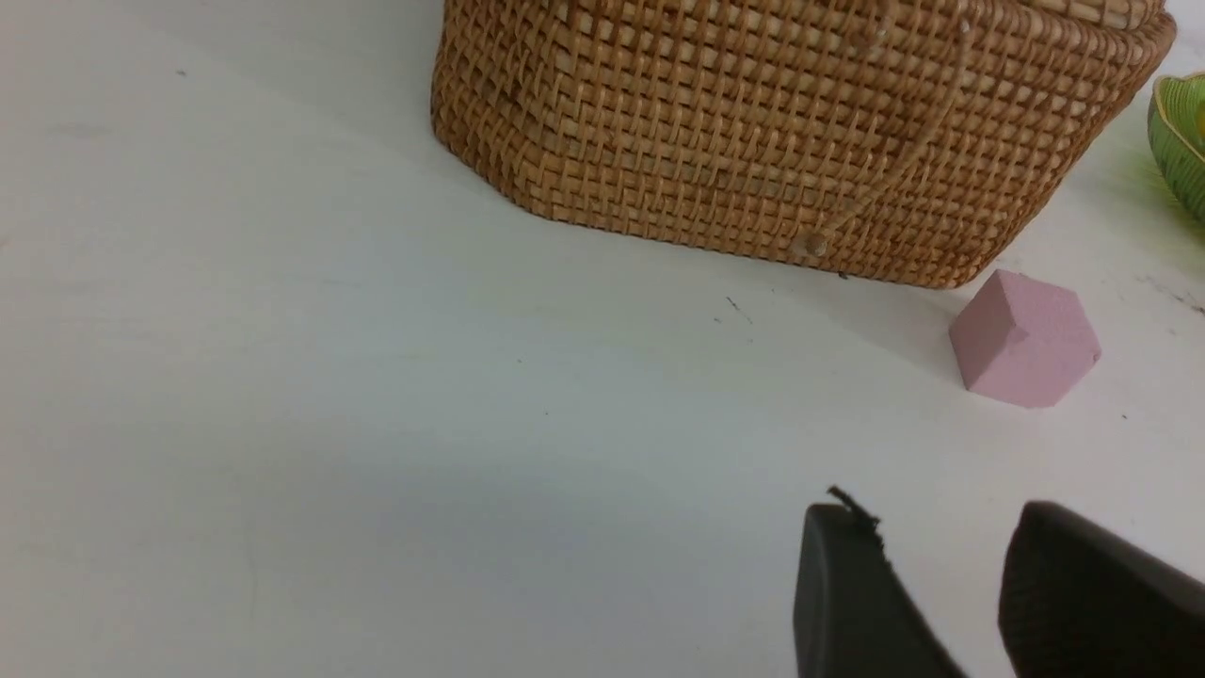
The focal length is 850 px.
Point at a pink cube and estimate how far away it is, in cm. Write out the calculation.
Pixel: (1024, 339)
Edge pixels: (1006, 402), (1044, 281)
Apparent size = sqrt((1044 - 1006)^2 + (402 - 281)^2) = 127 px
Real size: about 4.9 cm
Distance from the camera = focal length * real size / apparent size = 850 * 4.9 / 127 = 32.8 cm
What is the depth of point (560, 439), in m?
0.25
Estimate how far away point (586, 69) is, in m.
0.28
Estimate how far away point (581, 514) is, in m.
0.24
